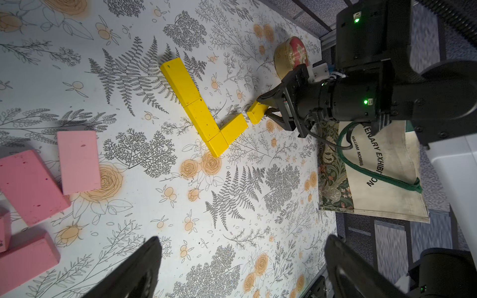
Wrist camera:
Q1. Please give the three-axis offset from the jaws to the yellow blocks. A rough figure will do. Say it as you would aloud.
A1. six centimetres left, one centimetre up, twenty centimetres forward

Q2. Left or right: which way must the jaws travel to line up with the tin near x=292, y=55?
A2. right

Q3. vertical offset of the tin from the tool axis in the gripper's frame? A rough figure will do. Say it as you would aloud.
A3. nine centimetres up

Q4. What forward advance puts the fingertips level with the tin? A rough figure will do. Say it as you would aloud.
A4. thirty-eight centimetres

